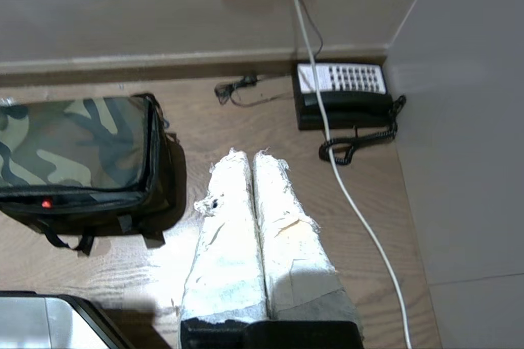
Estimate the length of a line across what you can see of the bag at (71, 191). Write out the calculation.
Actual size: about 30.2 cm
Edges: (64, 101), (77, 250)
Apparent size = sqrt((77 - 64)^2 + (250 - 101)^2) = 150 px
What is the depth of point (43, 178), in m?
0.565
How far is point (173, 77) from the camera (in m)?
0.818
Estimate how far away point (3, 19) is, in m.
0.669
